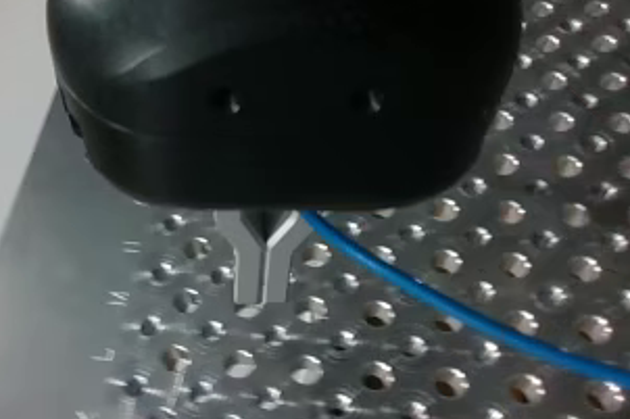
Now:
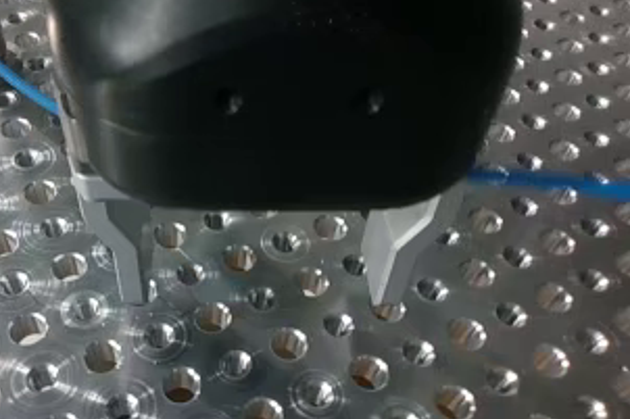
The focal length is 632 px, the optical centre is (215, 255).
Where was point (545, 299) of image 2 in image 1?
out of view
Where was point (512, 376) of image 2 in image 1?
out of view
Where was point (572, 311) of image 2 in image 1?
out of view
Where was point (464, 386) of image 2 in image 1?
out of view
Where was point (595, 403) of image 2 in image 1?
out of view
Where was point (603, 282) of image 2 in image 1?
out of view
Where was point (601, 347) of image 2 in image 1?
out of view
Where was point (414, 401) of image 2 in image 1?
out of view
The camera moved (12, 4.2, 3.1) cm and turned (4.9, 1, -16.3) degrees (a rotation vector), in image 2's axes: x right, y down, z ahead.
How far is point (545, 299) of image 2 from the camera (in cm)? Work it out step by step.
Match in image 1: out of view, so can't triangulate
Estimated depth ≈ 16.6 cm
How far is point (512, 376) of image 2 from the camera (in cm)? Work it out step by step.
Match in image 1: out of view, so can't triangulate
Estimated depth ≈ 15.3 cm
